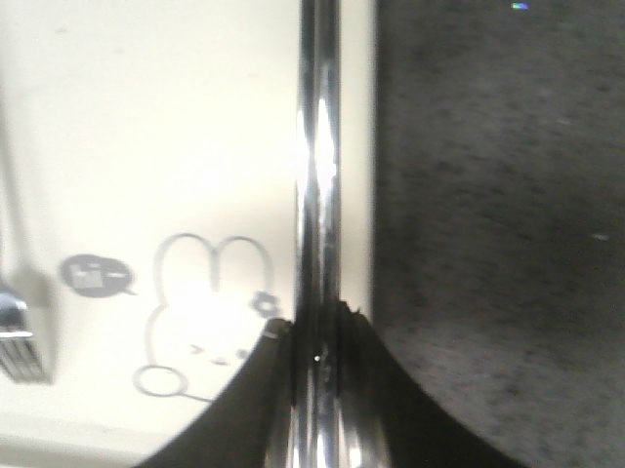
Which one is more distant from the lens: the spot at 587,431 or the spot at 438,409?
(1) the spot at 587,431
(2) the spot at 438,409
1
Is the spot at 496,136 less than 4 in out from the lens?
(1) No
(2) Yes
1
Q: distance between the spot at 300,415 and the spot at 221,267?
(1) 10.0 in
(2) 6.3 in
(3) 2.4 in
(4) 3.9 in
4
